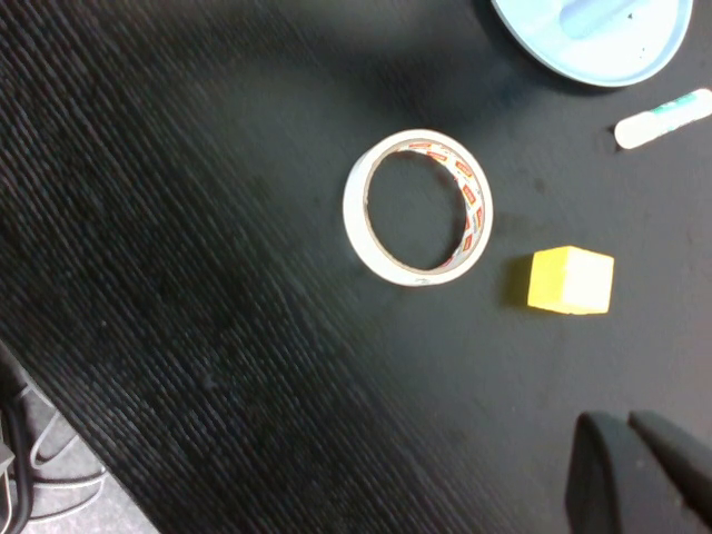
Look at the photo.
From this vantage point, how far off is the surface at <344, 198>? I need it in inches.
About 16.9 in

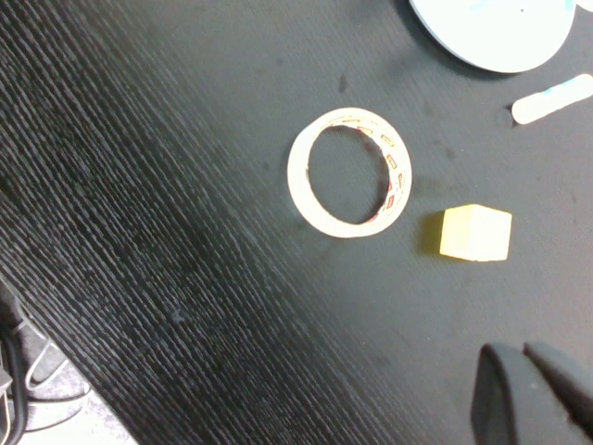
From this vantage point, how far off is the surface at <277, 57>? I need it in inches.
About 17.2 in

